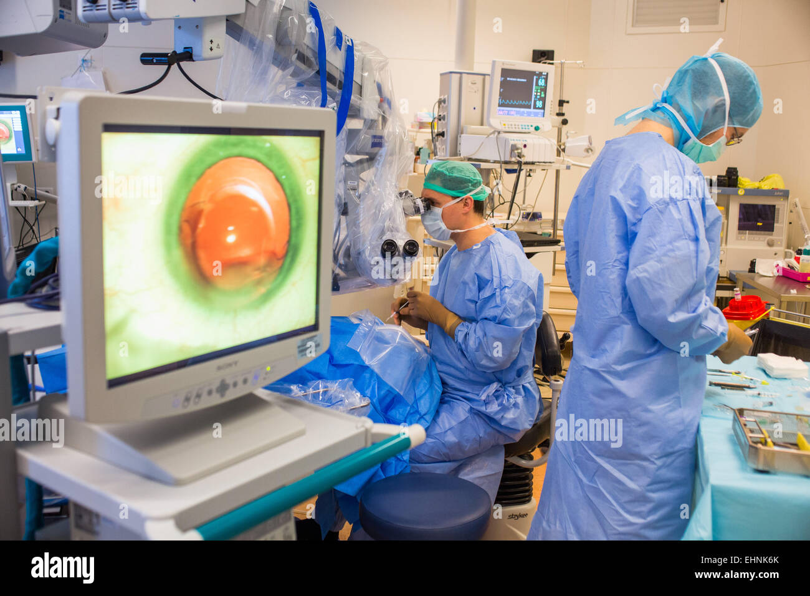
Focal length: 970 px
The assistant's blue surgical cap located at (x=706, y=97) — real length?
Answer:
0.31 m
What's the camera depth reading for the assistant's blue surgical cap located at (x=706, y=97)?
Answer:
2.05 m
